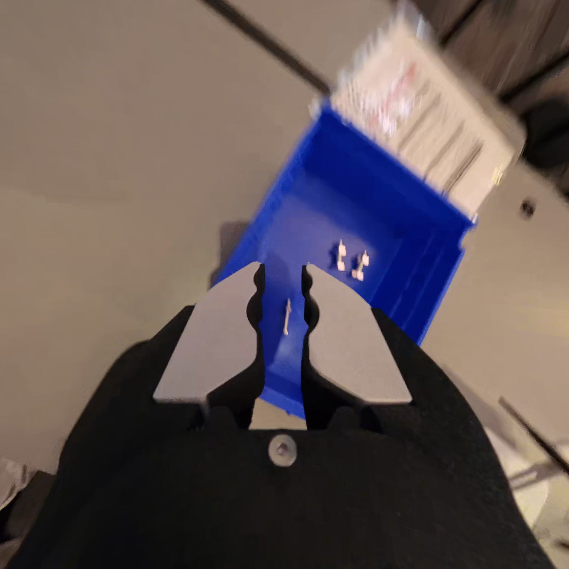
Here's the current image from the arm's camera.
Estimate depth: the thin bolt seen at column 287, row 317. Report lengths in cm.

31.9 centimetres.

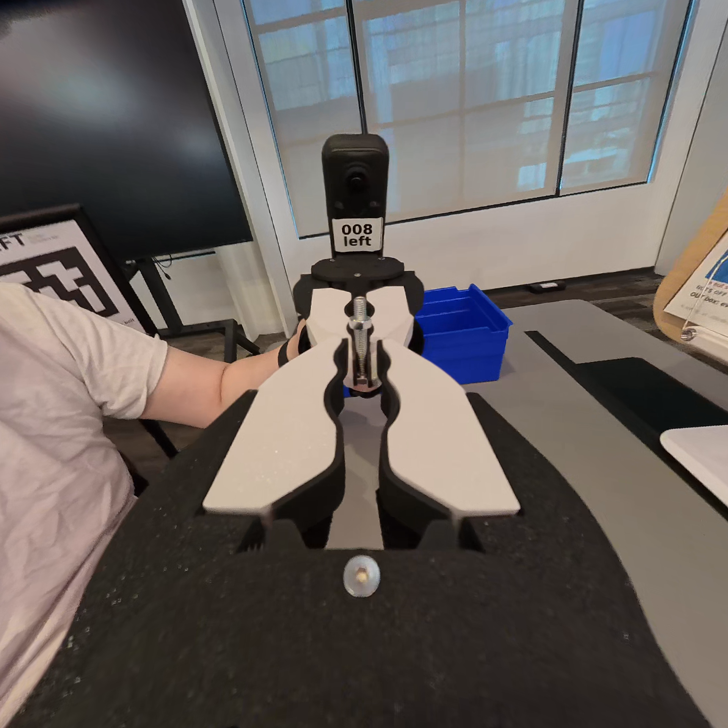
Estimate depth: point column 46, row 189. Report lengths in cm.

139.9 centimetres.

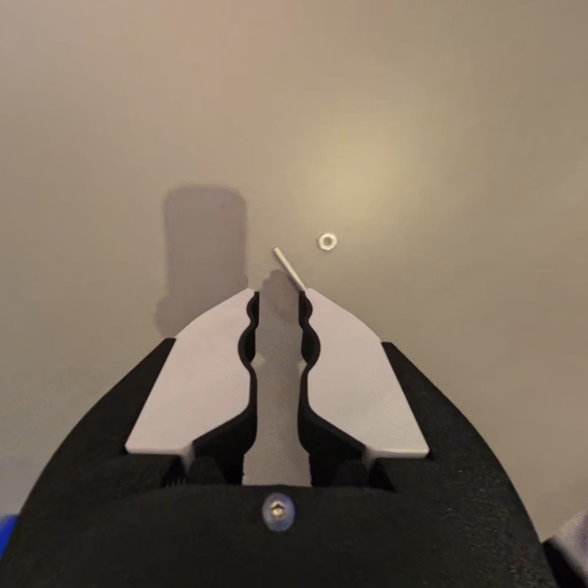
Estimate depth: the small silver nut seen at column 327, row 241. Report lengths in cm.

18.6 centimetres.

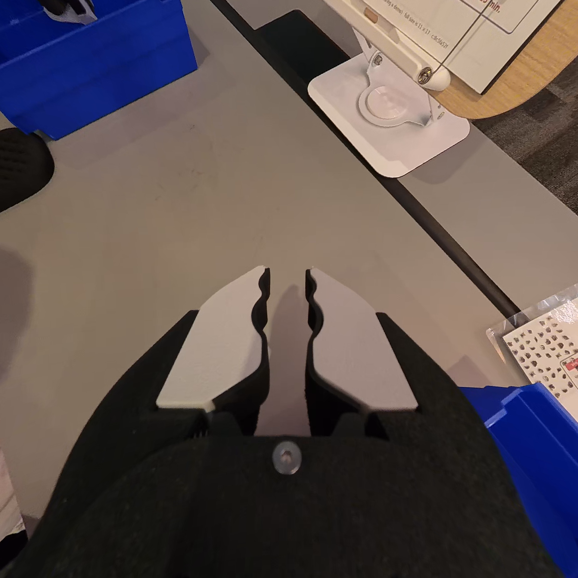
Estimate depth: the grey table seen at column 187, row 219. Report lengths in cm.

34.6 centimetres.

